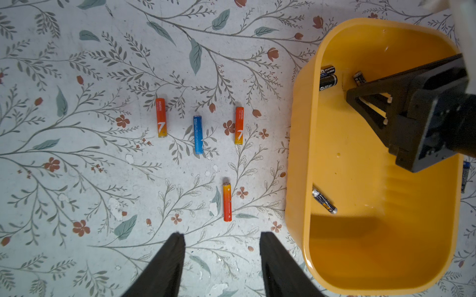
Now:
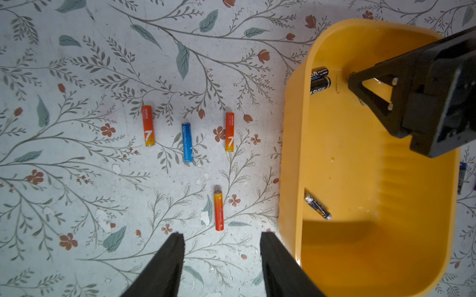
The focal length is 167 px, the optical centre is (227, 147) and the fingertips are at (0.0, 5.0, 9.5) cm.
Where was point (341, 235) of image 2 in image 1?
[347, 230]
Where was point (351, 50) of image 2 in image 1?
[358, 49]
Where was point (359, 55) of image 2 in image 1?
[366, 54]
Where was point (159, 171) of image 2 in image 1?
[170, 162]
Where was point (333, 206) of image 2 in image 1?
[339, 201]
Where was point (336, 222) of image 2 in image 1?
[342, 217]
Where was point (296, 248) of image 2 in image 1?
[304, 240]
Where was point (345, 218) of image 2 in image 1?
[351, 213]
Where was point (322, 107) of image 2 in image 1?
[329, 104]
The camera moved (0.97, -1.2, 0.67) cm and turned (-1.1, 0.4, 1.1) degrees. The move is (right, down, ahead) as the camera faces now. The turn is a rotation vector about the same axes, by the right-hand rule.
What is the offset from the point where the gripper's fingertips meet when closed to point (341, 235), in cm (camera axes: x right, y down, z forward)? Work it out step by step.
Same point in image 1: (347, 230)
Lens distortion: small
Without the rotation = (347, 230) rotated by (1.1, -0.4, -1.1) degrees = (346, 223)
Parallax in y = 223 − 235 = -12 px
Pixels from centre = 223 − 147 = 76 px
Depth = (focal length × move down − pixels from centre × move ahead) ÷ parallax = (167 × (-1.2) − 76 × 0.67) ÷ (-12) = (-200.4 − 50.92) ÷ (-12) = -251.32 ÷ (-12) = 20.9 cm
Right of the camera ≈ 14.4 cm
Down from the camera ≈ 10.4 cm
Offset = (right, down, depth) − fingertips = (14.4, 10.4, 20.9) − (0.0, 5.0, 9.5) = (14.4, 5.4, 11.4) cm
Between the fingers? no
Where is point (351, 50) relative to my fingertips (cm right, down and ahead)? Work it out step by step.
Same point in image 1: (358, 49)
Lens distortion: small
Without the rotation = (358, 49) rotated by (1.1, -0.4, -1.1) degrees = (356, 43)
Parallax in y = 43 − 50 = -7 px, too small to triangulate
Depth ≈ 17.8 cm
Right of the camera ≈ 13.4 cm
Down from the camera ≈ -9.7 cm
Offset = (right, down, depth) − fingertips = (13.4, -9.7, 17.8) − (0.0, 5.0, 9.5) = (13.4, -14.7, 8.3) cm
Between the fingers? no
